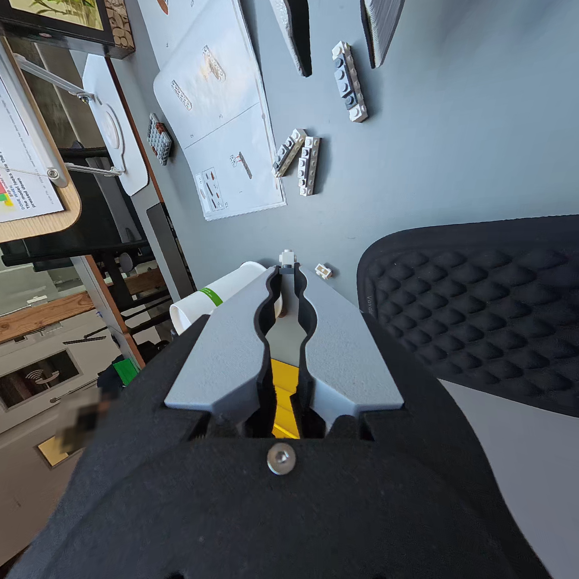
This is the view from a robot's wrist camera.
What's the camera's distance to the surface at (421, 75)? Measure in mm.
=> ~154 mm
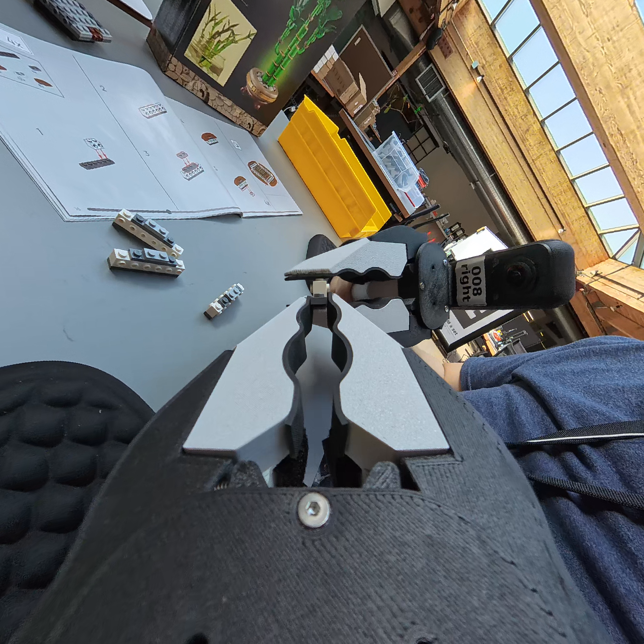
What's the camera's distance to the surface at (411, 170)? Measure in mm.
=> ~1967 mm
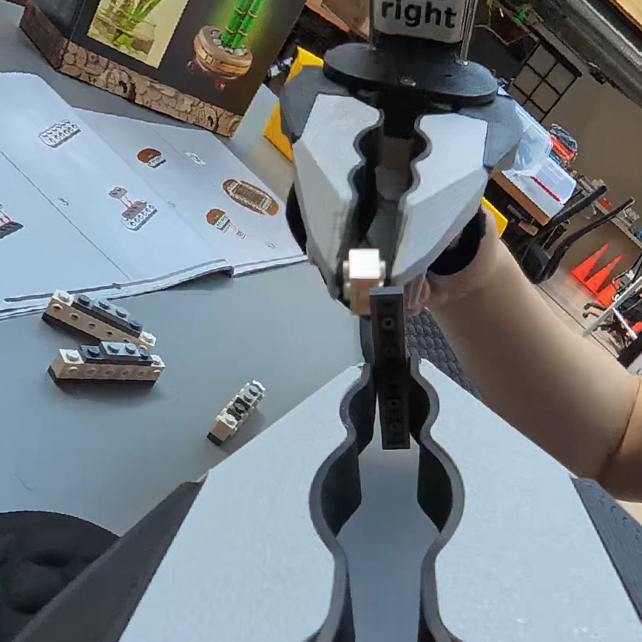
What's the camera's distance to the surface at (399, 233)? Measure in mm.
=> ~176 mm
